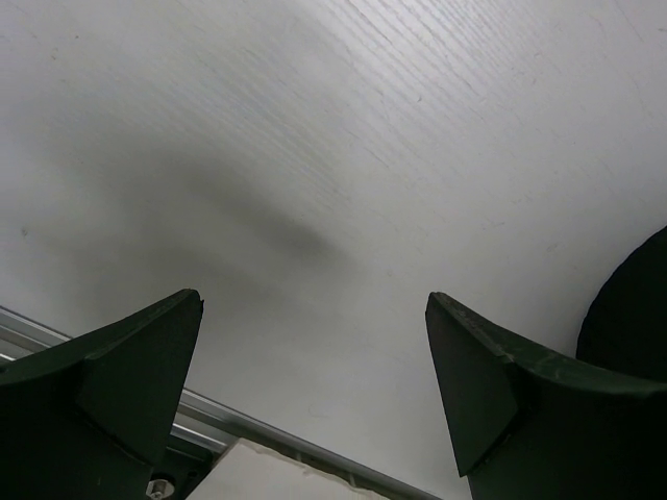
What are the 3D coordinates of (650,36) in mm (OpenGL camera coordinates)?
(154, 103, -192)

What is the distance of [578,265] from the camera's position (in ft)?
0.806

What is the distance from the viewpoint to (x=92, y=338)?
0.322ft

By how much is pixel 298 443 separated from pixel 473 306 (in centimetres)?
15.2

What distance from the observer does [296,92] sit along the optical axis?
18.3cm

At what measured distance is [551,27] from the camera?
0.606 ft

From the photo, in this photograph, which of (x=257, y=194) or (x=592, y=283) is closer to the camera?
(x=257, y=194)

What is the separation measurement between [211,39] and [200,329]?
0.149 metres

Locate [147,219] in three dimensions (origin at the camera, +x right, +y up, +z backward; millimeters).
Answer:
(-87, 17, -200)

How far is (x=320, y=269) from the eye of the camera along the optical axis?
22.5 centimetres

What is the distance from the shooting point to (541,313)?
259 millimetres

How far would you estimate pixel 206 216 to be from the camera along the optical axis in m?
0.203

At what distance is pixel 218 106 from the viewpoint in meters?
0.181

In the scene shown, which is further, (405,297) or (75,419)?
(405,297)

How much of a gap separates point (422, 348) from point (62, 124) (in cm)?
22.7

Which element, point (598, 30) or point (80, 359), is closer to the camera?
point (80, 359)

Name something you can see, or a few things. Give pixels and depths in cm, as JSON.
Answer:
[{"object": "white table", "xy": [344, 125], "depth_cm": 19.2}, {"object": "aluminium rail", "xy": [241, 422], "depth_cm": 26.9}]

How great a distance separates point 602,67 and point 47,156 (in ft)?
0.864
